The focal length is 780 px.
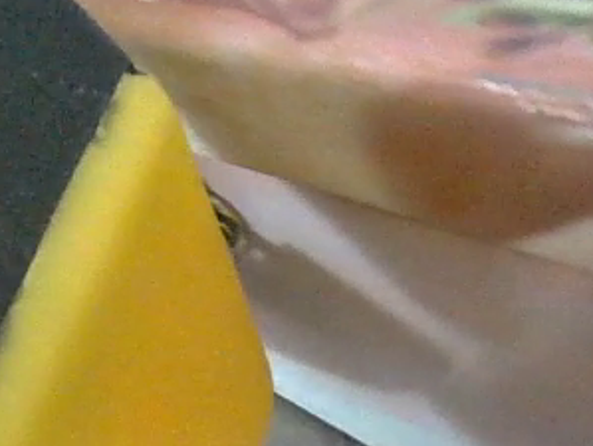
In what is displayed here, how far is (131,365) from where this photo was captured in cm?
5.7

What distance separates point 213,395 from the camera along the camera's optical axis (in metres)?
0.07

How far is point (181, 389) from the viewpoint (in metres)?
0.06

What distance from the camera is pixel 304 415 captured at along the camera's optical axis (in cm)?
15.2

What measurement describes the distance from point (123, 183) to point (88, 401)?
0.052 ft

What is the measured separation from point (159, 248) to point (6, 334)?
0.048 feet

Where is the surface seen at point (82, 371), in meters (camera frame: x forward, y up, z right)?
(0.052, -0.010, -0.015)

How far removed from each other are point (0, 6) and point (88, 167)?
0.039 ft

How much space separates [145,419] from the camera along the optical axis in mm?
59

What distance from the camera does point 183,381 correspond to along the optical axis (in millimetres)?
64

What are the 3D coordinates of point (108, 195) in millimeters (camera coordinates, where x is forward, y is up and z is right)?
(55, 2, -13)

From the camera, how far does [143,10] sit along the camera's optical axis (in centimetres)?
8.9

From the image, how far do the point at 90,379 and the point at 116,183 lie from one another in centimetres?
1.4

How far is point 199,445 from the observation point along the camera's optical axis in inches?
2.64

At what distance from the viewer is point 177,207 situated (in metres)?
0.06

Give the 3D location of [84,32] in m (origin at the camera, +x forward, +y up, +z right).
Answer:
(0.056, 0.014, -0.015)
